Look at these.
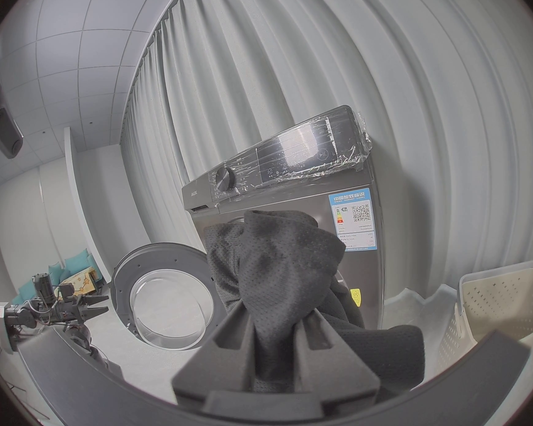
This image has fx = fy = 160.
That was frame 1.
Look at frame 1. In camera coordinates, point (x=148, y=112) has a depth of 141.4 cm.
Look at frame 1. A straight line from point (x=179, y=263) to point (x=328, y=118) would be 56.8 cm long.
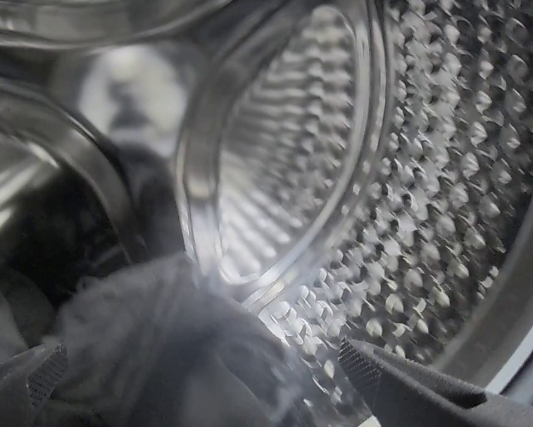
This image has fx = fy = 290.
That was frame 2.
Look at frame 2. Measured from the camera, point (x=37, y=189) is 18.2 cm away.
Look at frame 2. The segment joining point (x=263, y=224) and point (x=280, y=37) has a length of 16.3 cm.
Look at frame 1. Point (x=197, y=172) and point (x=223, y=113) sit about 49.3 cm from each other.
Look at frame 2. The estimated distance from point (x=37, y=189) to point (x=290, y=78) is 23.0 cm.
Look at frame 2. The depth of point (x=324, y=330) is 26.2 cm.
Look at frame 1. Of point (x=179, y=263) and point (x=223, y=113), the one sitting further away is point (x=223, y=113).
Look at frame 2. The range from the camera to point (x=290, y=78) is 23.2 cm.
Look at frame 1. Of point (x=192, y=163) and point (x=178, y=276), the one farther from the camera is point (x=192, y=163).
